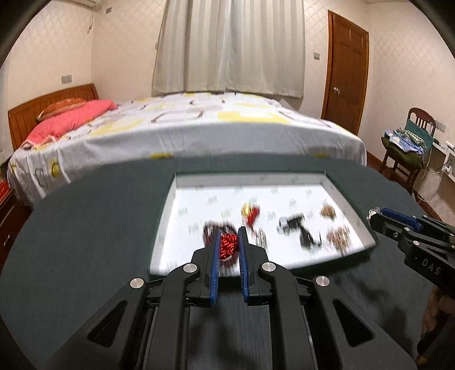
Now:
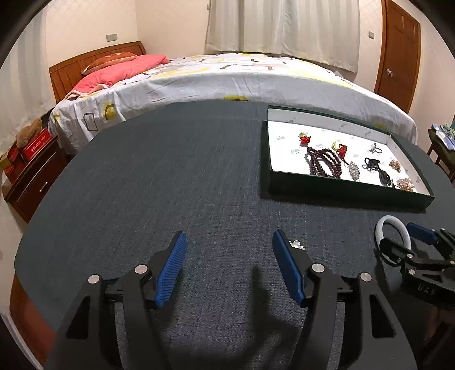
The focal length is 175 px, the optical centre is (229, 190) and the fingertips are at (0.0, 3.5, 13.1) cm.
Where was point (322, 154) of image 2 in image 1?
[224, 227]
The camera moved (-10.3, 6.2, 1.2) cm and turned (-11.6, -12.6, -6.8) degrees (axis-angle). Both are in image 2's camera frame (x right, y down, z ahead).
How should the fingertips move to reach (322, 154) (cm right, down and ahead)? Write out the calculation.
In image 1: (224, 227)
Lens distortion: too large to triangulate
Depth by eye ≈ 24.1 cm
Right of the camera ≈ 14.6 cm
Down from the camera ≈ -5.7 cm
From the fingertips = (right, down, depth) − fingertips = (14.6, -5.7, 24.1) − (0.0, 3.5, 13.1) = (14.6, -9.2, 11.0) cm
Between the fingers? no
